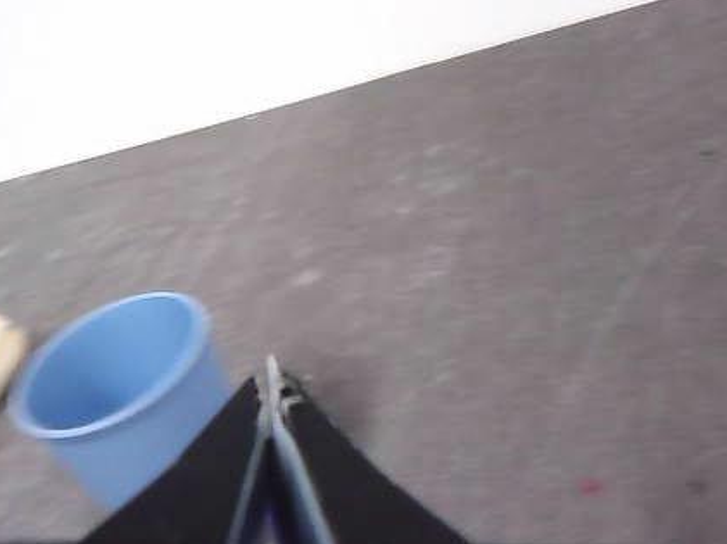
Looking at the image, is the cup situated on the gripper's left or right? left
Along the direction of approach, how far does the cup lie ahead of the tips? I need it in m. 0.193
